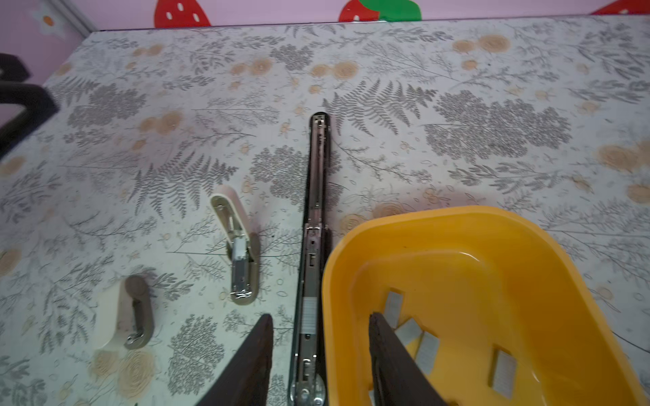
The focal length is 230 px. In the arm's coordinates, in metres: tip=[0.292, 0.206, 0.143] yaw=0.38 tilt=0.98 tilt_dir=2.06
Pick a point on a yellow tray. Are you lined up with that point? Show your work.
Yellow tray: pixel (457, 214)
Spot straight below the gripper: (334, 328)
Offset right in the image ~ 0.095 m
Offset up in the image ~ 0.070 m
Image right, in the arm's axes = (cos(yaw), sin(yaw)) = (cos(0.38), sin(0.38)) = (0.929, 0.371)
Image up, in the arm's axes = (-sin(yaw), cos(yaw)) = (-0.371, 0.929)
Move = offset right * image right + offset up * image up = 0.095 * (0.929, 0.371) + 0.070 * (-0.371, 0.929) = (0.062, 0.100) m
Target = tip + move = (0.292, 0.206) + (0.062, 0.100) = (0.354, 0.306) m
Length of the move = sqrt(0.062**2 + 0.100**2) = 0.118 m
Lined up (within 0.02 m)? 0.118 >= 0.02, so no
